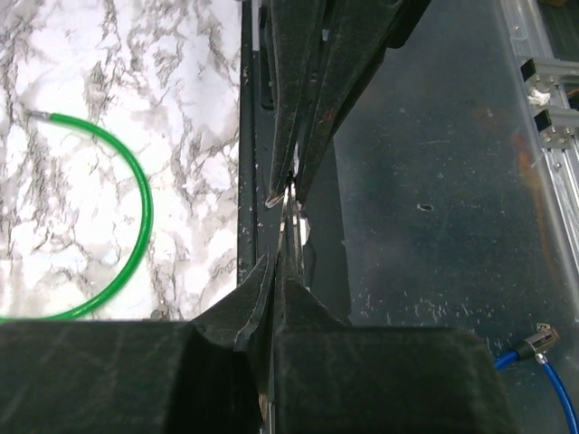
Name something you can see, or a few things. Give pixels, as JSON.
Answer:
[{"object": "thin silvery strip", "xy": [292, 218]}]

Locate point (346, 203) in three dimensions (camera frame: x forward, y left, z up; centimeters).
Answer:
(51.9, -7.9, 2.5)

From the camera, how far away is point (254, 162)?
1.700 ft

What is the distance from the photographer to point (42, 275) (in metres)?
0.42

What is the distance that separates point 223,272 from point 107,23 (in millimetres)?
429

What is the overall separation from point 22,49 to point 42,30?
0.04 metres

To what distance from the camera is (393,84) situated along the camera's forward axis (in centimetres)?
60.3

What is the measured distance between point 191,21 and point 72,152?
0.28 metres

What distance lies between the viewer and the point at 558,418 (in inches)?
18.66

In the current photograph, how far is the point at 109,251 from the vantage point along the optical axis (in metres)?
0.44

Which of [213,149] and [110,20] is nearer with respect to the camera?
[213,149]

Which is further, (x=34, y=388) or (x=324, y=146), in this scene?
(x=324, y=146)

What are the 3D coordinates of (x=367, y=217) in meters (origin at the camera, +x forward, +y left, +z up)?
(0.519, -0.111, 0.006)

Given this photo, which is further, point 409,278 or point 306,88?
point 409,278

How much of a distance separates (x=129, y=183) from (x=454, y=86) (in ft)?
1.85

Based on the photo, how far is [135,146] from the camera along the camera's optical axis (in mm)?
490

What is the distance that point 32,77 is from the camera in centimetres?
49.5

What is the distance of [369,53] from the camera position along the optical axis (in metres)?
0.11
